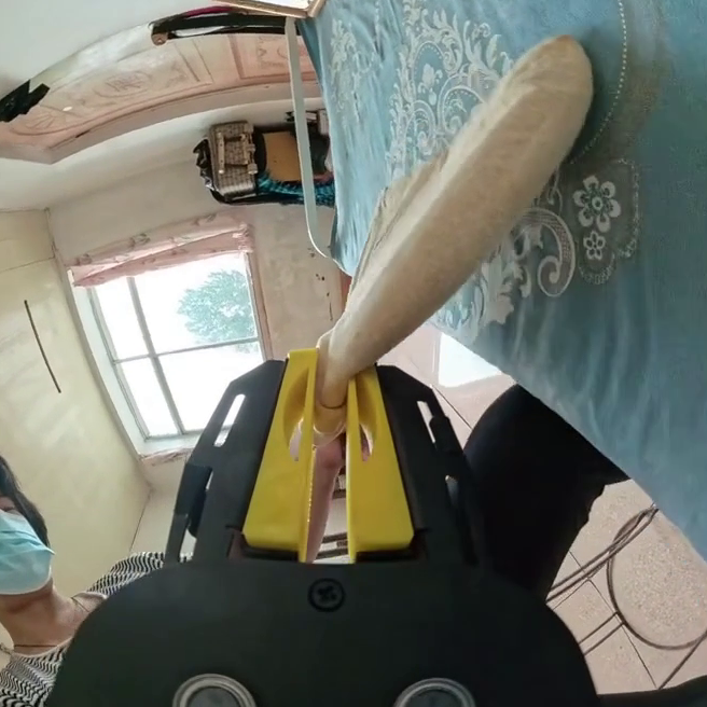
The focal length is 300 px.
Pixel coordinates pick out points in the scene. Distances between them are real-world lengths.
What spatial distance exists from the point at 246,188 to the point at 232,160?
0.275 meters

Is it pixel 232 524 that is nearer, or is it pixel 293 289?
pixel 232 524

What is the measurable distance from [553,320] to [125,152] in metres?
3.159

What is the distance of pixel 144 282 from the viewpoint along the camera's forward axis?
3147 millimetres

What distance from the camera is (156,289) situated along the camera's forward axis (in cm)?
321.3

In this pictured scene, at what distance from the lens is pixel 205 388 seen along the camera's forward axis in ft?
12.892

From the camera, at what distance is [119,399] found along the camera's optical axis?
3.595 m

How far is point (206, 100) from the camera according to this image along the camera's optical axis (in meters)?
1.530

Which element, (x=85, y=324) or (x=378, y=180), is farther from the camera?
(x=85, y=324)

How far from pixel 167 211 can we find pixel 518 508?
3.755 meters

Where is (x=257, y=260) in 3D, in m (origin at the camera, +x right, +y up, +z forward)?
(-1.094, 1.075, 3.267)

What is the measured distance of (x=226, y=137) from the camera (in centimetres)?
189.2

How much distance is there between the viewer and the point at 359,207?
775 mm

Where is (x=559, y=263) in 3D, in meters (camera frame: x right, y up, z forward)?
(0.168, 0.073, 0.209)

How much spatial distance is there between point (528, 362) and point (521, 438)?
97mm

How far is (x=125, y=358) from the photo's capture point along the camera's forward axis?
3.523m

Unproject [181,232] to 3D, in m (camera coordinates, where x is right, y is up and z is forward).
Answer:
(-1.879, 1.361, 2.864)

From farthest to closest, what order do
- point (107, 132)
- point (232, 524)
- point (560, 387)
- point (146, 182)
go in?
point (146, 182) → point (107, 132) → point (560, 387) → point (232, 524)

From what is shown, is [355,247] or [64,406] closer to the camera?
[355,247]

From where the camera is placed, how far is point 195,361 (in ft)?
12.226

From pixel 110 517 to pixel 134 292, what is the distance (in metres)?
3.118

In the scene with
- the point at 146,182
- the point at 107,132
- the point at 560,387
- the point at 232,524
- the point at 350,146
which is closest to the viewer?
the point at 232,524
